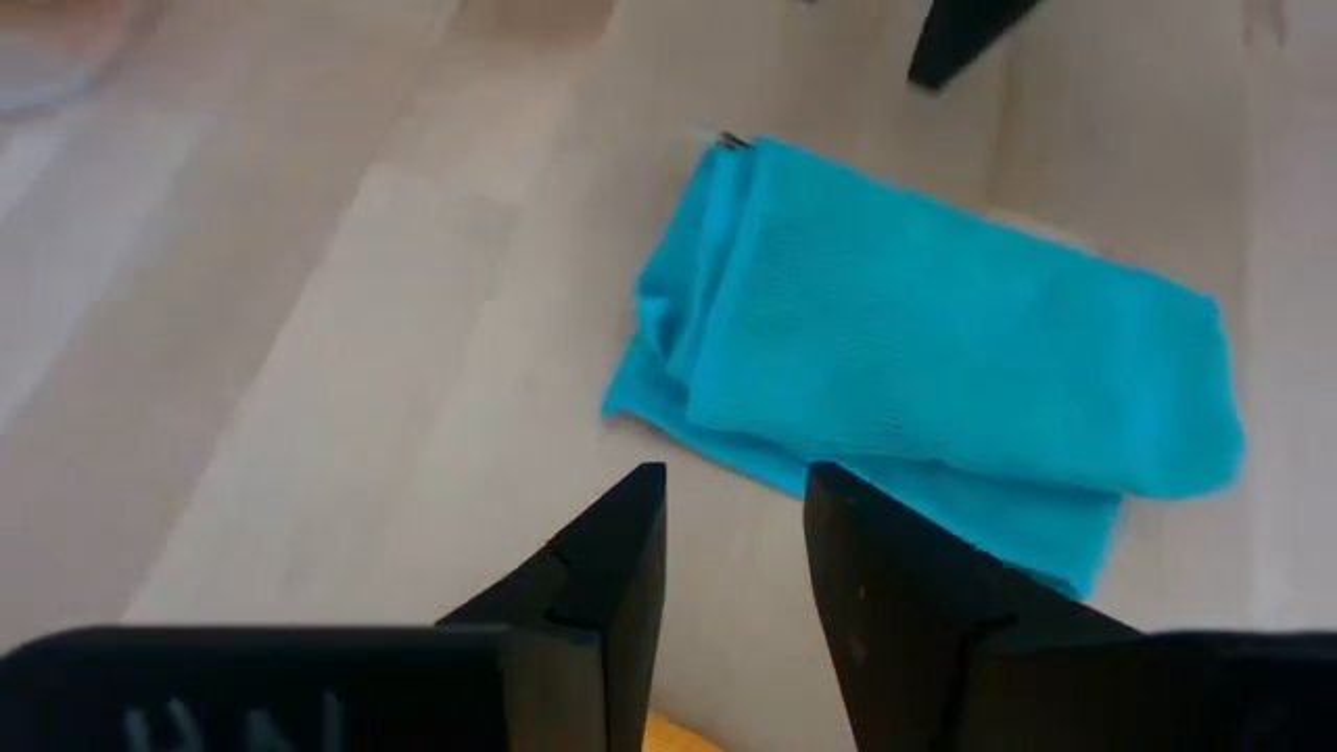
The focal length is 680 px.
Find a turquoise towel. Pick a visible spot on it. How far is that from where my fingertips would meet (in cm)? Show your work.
Where the fingertips would meet: at (737, 500), depth: about 11.0 cm
Turquoise towel: at (880, 335), depth: about 17.7 cm
Ahead = object depth - fingertip depth = 17.7 - 11.0 = 6.7 cm
Right of the fingertips: about 4.4 cm
Down from the fingertips: about -3.1 cm
Straight-line distance = sqrt(ahead^2 + right^2 + down^2) = sqrt(6.7^2 + 4.4^2 + (-3.1)^2) = 8.6 cm
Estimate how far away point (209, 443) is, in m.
0.170
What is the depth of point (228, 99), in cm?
20.3
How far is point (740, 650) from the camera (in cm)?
16.9
